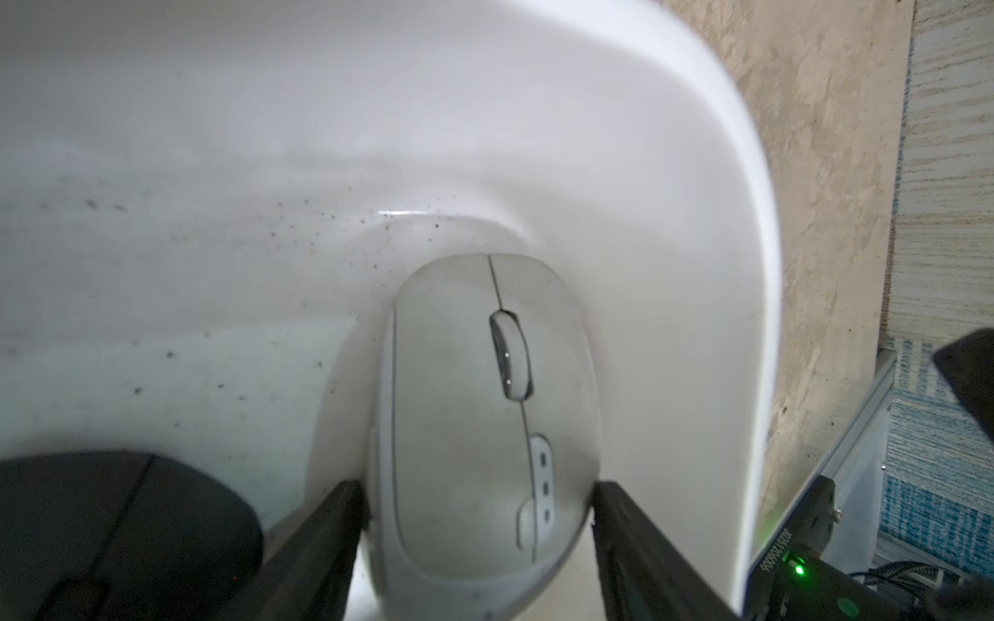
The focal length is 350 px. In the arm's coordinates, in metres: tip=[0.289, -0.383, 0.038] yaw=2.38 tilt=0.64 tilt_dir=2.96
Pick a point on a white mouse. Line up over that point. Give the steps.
White mouse: at (467, 395)
Going straight down, the gripper lands at: (481, 498)
Error right in the image ≈ -0.008 m
Error up in the image ≈ 0.032 m
Image right, in the arm's axes = (cos(yaw), sin(yaw)) = (cos(2.38), sin(2.38)) = (-0.724, 0.690)
Image up, in the arm's axes = (-sin(yaw), cos(yaw)) = (-0.690, -0.724)
Move = error right × image right + error up × image up = -0.008 × (-0.724, 0.690) + 0.032 × (-0.690, -0.724) = (-0.016, -0.029) m
Goal = tip + move = (0.289, -0.383) + (-0.016, -0.029) = (0.273, -0.412) m
Length of the move = √((-0.016)² + (-0.029)²) = 0.033 m
Lined up before the move (within 0.02 m)? 0.033 ≥ 0.02, so no
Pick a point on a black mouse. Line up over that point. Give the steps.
Black mouse: at (129, 537)
Going straight down, the gripper lands at: (481, 498)
Error right in the image ≈ -0.073 m
Error up in the image ≈ 0.010 m, after correcting for the viewing angle (in raw pixels, the point is below the landing spot)
Image right, in the arm's axes = (cos(yaw), sin(yaw)) = (cos(2.38), sin(2.38)) = (-0.724, 0.690)
Image up, in the arm's axes = (-sin(yaw), cos(yaw)) = (-0.690, -0.724)
Move = error right × image right + error up × image up = -0.073 × (-0.724, 0.690) + 0.010 × (-0.690, -0.724) = (0.046, -0.058) m
Goal = tip + move = (0.289, -0.383) + (0.046, -0.058) = (0.335, -0.441) m
Length of the move = √(0.046² + (-0.058)²) = 0.074 m
Lined up before the move (within 0.02 m)? 0.074 ≥ 0.02, so no
